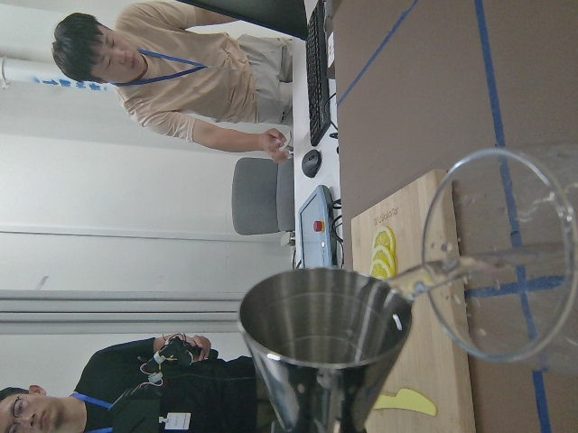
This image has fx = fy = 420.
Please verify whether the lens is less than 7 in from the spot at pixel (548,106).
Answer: No.
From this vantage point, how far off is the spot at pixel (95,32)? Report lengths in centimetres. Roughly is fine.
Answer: ~128 cm.
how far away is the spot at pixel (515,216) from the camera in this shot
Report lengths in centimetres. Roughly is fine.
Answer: ~37 cm.
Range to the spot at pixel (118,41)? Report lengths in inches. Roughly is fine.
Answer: ~53 in.
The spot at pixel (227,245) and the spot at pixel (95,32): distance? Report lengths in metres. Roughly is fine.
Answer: ~1.56 m.
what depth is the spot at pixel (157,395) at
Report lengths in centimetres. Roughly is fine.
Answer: ~117 cm.
